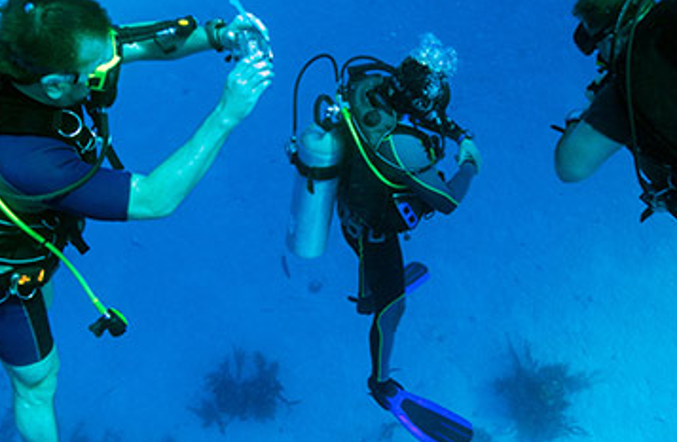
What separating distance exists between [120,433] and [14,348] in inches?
175

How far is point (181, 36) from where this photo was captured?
458 cm

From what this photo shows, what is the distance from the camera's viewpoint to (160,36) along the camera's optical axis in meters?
4.54

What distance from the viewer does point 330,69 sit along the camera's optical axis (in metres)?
8.20

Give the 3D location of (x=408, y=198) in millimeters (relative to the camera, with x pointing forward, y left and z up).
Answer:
(4878, -508, 150)

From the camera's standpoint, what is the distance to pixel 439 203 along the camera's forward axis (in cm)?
464

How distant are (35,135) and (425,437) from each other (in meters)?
4.50

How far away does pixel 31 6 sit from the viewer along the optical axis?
3.17 meters

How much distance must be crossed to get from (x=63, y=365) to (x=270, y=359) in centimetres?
269

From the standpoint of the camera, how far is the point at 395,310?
18.7ft

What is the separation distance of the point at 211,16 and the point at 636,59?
6.77 meters

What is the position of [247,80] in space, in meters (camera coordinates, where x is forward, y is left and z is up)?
(3.55, 0.45, 0.70)

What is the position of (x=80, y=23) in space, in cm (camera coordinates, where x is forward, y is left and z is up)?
(319, 113, 86)

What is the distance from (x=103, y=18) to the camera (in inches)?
130

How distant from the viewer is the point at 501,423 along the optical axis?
750 centimetres

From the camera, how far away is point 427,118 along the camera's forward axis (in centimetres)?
465
